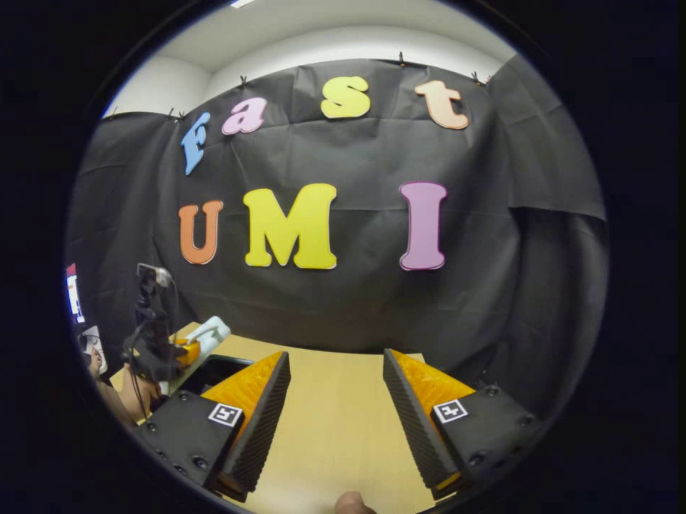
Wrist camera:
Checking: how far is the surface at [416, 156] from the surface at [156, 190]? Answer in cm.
139
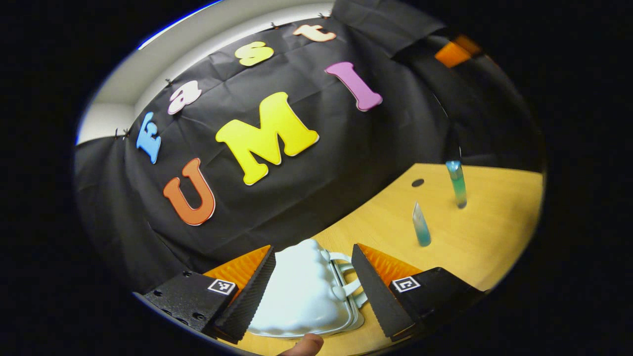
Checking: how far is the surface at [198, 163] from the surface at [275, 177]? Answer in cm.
36
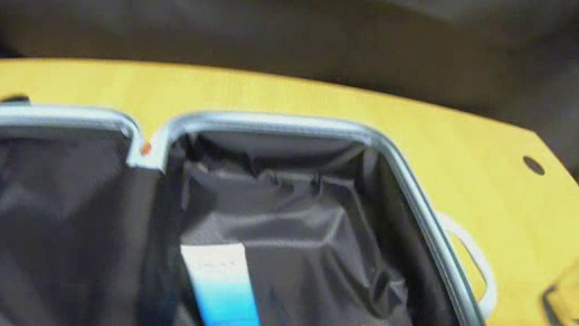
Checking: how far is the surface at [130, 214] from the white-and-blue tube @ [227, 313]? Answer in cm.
9
